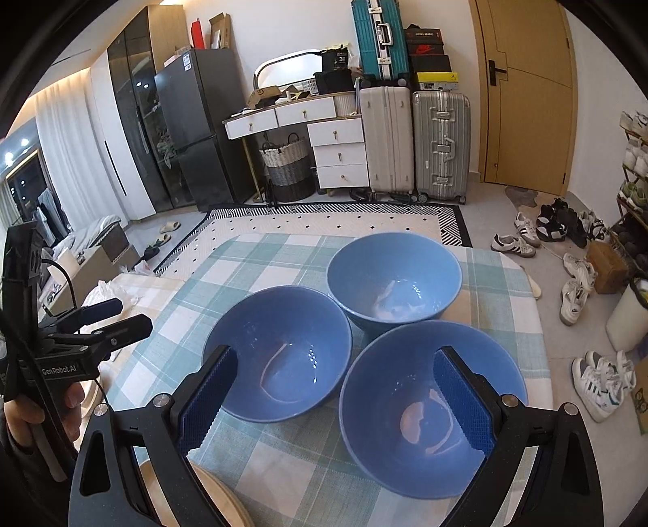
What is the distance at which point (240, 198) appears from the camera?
205.7 cm

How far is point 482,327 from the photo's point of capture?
1.083 ft

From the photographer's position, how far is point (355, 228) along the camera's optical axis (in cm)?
148.1

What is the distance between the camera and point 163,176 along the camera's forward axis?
2098mm

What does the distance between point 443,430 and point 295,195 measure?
1937 millimetres

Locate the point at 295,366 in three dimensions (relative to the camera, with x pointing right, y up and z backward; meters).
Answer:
(-0.054, -0.114, -0.315)

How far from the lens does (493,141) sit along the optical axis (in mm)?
1552

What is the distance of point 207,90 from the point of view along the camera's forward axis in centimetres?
136.1

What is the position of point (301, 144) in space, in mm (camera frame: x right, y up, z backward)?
(-270, 1056, -1704)

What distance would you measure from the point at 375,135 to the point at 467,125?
607mm

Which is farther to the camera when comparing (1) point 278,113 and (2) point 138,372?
(1) point 278,113

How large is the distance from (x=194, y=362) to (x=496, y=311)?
517 mm

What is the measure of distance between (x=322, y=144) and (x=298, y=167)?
32.9cm

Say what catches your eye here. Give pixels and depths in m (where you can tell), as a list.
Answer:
- patterned rug (324, 221): 1.588 m
- wooden plate (211, 494)
- paler bowl (395, 279): 0.395 m
- widest bowl (280, 348): 0.335 m

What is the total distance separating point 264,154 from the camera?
168.9cm

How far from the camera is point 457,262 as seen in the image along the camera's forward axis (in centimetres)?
30.4

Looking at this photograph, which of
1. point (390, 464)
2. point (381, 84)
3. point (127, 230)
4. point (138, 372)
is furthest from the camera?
point (127, 230)

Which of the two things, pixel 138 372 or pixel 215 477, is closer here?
pixel 215 477
